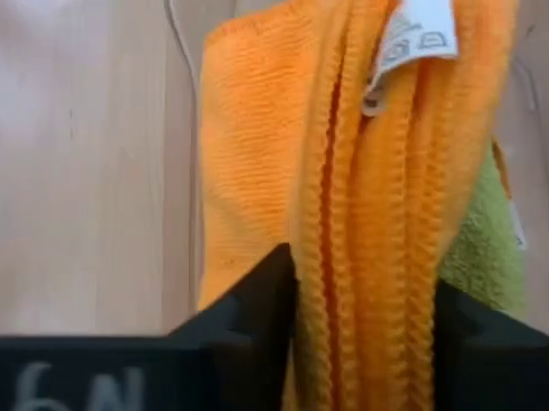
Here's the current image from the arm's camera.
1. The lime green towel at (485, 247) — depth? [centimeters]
9.8 cm
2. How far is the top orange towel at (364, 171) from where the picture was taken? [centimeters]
8.2 cm
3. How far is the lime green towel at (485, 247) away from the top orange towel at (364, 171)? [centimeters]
4.5 cm
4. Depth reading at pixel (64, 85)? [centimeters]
27.6 cm
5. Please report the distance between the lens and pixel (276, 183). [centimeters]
11.3 cm
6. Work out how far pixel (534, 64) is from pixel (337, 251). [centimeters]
19.6 cm
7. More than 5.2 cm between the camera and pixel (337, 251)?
yes
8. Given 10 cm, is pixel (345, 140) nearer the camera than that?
yes
